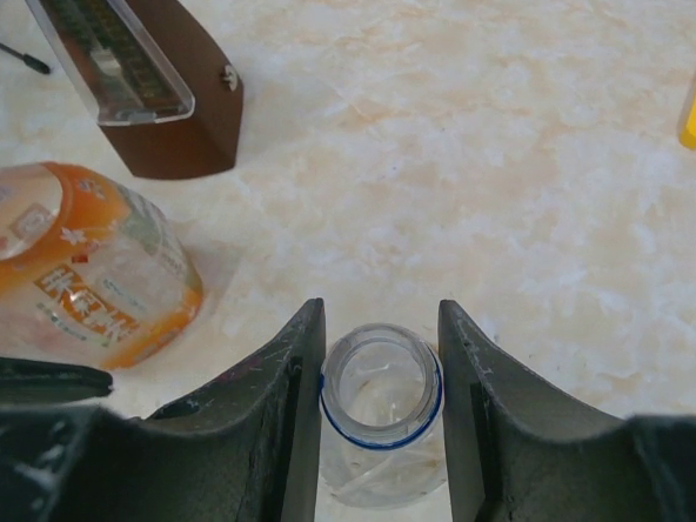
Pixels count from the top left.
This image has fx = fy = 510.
**how far is the orange bottle at (54, 263) off the gripper centerline, left or right?**
Left by 176mm.

**Still short of the orange bottle at (54, 263) after the jaws advance 40mm straight ahead?**
Yep.

